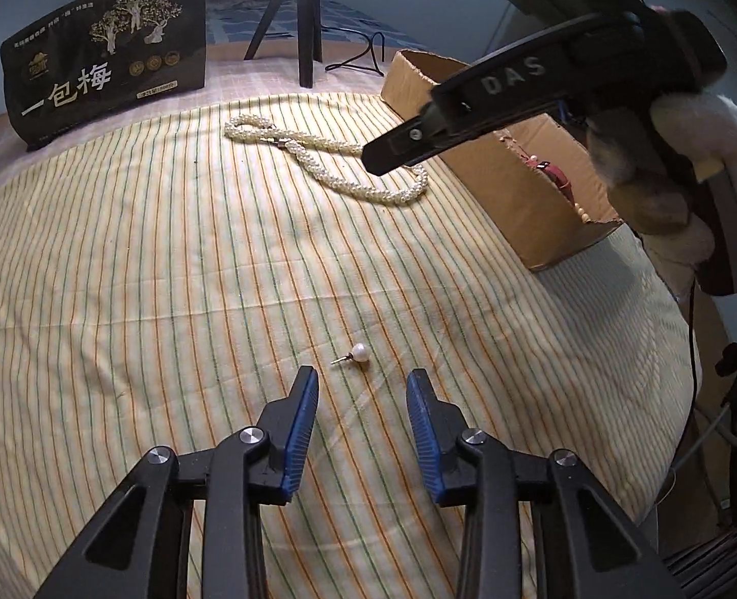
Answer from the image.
What's the depth to the pearl stud earring at <356, 355>?
A) 12.1 inches
B) 5.9 inches
B) 5.9 inches
Which has more distance from the camera: pixel <198, 519> or the bench at <129, 291>?
A) pixel <198, 519>
B) the bench at <129, 291>
B) the bench at <129, 291>
From the camera, how far is pixel <229, 392>?
A) 10.7 inches
B) 5.0 inches
C) 23.0 inches
D) 2.3 inches
B) 5.0 inches
How distant is the pearl stud earring at <356, 355> from the bench at <129, 291>?
A) 1.7 inches
B) 1.0 inches
C) 5.0 inches
D) 2.9 inches
C) 5.0 inches
